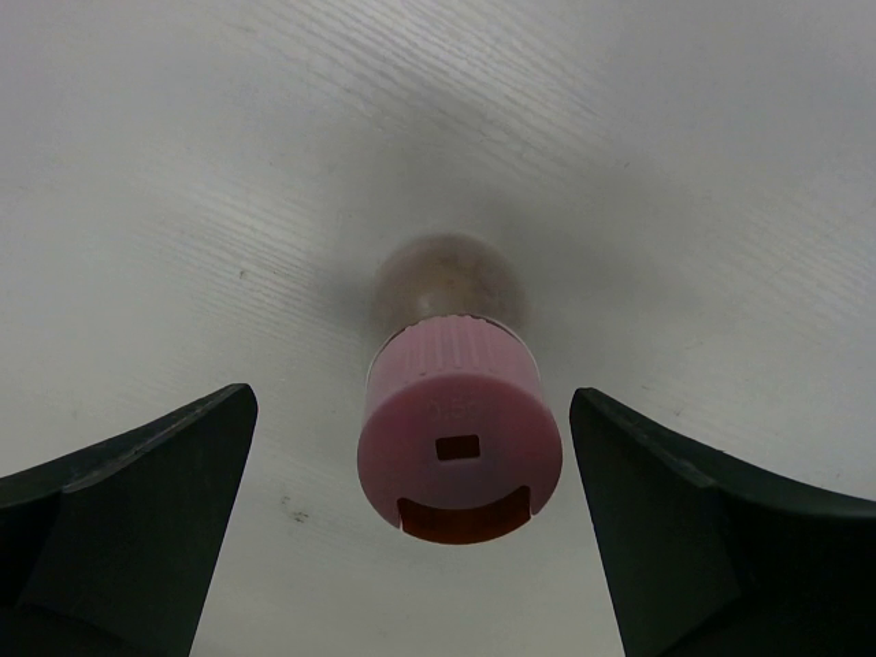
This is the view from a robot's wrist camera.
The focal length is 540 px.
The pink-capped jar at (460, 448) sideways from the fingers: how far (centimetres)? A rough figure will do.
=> 1 centimeter right or so.
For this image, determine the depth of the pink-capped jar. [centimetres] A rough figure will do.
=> About 12 centimeters.
